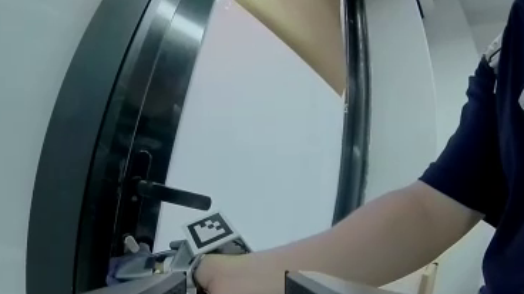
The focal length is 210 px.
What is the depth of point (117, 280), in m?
0.277
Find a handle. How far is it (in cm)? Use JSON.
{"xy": [174, 198], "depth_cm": 30.4}
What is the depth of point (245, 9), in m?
0.448
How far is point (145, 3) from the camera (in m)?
0.263
